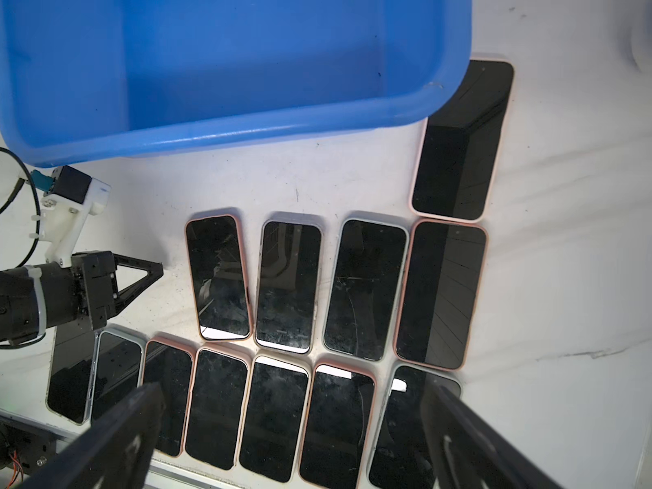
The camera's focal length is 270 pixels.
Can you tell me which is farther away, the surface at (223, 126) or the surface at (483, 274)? surface at (483, 274)
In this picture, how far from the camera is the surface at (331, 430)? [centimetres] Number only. 33.1
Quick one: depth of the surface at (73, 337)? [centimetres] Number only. 35.7
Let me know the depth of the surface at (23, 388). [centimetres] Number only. 37.1
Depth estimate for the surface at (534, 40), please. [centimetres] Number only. 29.8
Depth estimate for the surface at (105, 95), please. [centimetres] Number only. 30.7
